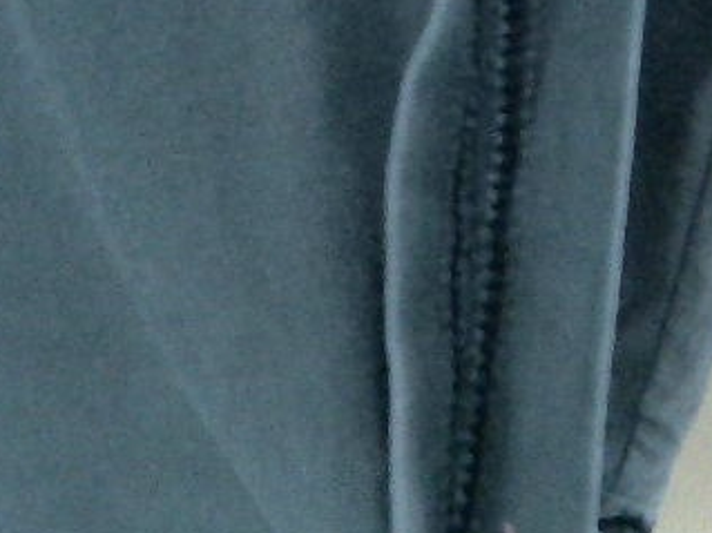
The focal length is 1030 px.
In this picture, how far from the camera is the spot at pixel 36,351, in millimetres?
205
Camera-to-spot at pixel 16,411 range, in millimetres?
206
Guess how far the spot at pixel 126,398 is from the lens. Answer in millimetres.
204
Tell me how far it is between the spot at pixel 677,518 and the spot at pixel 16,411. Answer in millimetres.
131
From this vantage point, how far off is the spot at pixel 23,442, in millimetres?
207
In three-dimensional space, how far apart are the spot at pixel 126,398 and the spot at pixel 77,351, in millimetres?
14
